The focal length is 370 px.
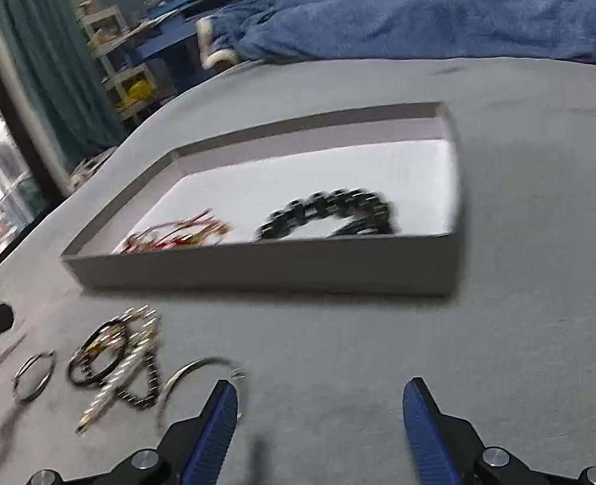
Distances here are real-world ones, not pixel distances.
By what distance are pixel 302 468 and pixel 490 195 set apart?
0.665 feet

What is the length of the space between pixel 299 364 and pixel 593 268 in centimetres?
16.0

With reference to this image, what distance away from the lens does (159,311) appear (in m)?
0.219

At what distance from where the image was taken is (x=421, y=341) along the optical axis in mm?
147

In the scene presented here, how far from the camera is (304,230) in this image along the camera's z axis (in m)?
0.240

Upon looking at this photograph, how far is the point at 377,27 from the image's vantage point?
0.822 metres

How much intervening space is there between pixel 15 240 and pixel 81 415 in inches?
86.01

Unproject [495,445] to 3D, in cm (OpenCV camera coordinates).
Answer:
(6.9, 6.8, 9.9)

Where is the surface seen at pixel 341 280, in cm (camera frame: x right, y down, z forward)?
(2.1, 1.8, 17.6)

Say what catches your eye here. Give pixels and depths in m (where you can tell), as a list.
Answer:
- black bead bracelet (327, 212)
- small silver ring (34, 375)
- grey tray (262, 274): 0.191 m
- large silver bangle (196, 378)

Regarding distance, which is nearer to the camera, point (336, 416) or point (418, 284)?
point (336, 416)

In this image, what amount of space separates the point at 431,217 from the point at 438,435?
154 millimetres

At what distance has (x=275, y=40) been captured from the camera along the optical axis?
0.950m

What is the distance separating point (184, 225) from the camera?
11.97 inches

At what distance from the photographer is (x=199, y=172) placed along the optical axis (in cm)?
40.1

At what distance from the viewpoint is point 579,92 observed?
1.229ft

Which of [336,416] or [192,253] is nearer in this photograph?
[336,416]

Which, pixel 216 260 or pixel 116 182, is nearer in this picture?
pixel 216 260
